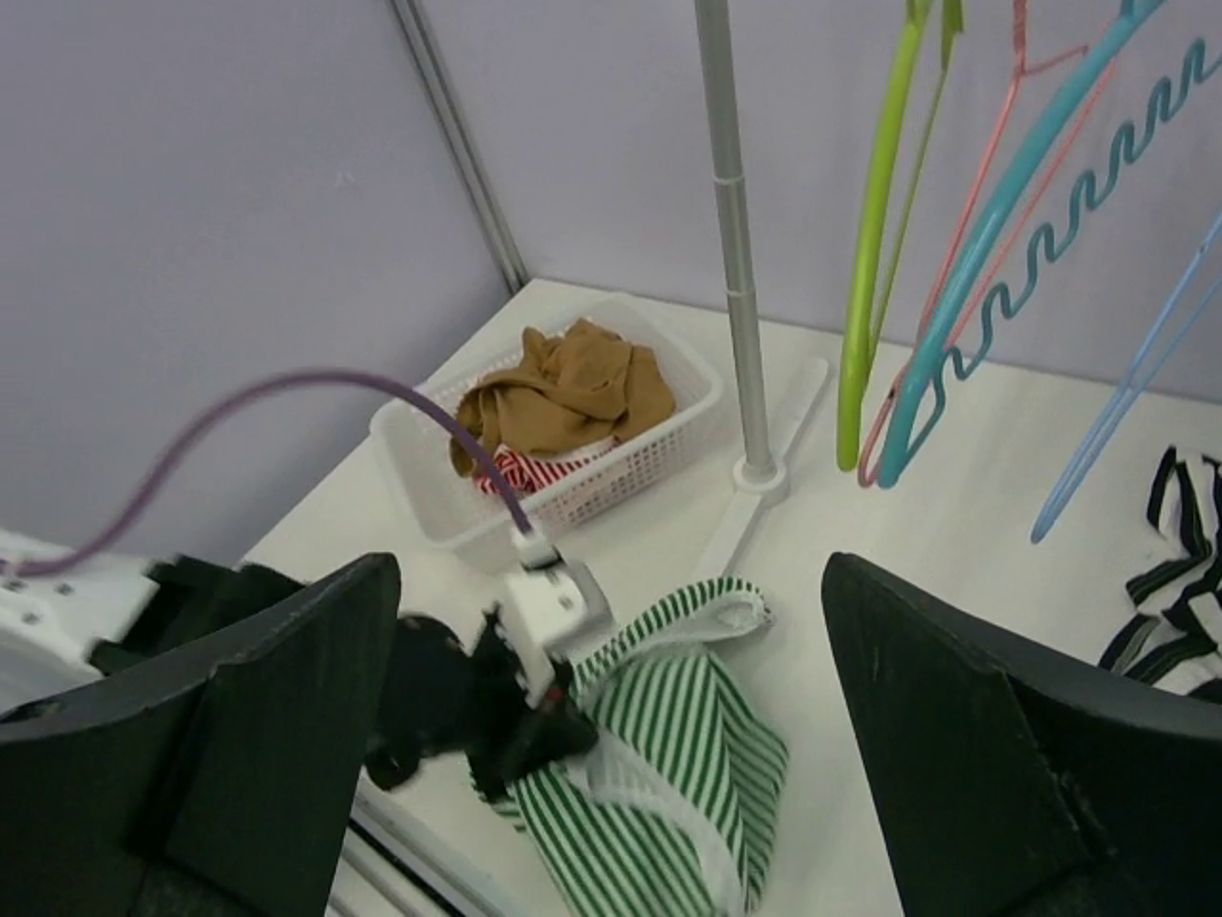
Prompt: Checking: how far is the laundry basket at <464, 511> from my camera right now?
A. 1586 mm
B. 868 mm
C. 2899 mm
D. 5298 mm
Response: B.

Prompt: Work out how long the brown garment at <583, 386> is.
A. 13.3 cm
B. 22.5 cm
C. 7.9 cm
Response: B.

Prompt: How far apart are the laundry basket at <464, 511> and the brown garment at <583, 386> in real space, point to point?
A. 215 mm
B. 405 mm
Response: A.

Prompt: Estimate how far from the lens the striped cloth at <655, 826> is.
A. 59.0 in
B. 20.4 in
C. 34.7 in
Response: B.

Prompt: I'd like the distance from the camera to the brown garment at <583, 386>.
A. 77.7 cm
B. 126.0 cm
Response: A.

